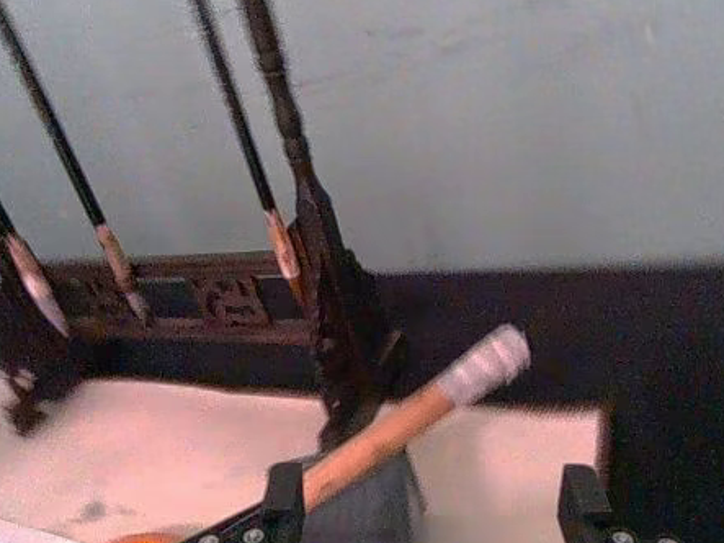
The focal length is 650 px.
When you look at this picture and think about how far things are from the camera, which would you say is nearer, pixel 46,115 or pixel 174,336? pixel 46,115
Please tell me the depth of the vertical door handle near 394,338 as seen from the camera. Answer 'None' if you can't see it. None
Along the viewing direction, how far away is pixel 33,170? about 64 cm
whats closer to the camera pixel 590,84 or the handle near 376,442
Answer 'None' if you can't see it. the handle near 376,442
